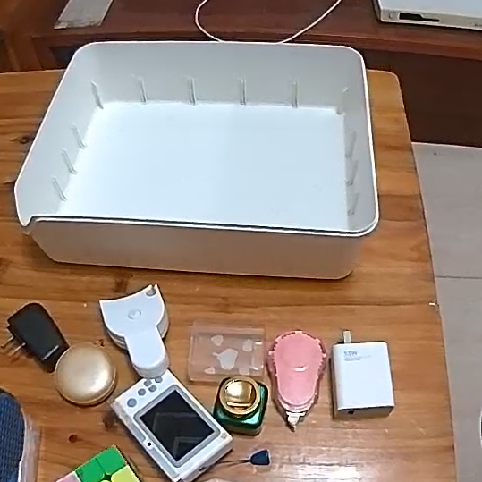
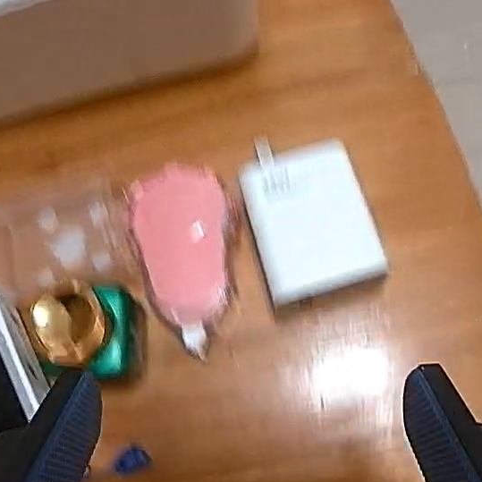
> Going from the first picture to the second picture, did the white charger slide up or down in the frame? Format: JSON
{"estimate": "up"}
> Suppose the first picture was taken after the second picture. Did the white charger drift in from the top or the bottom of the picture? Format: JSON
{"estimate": "the top"}
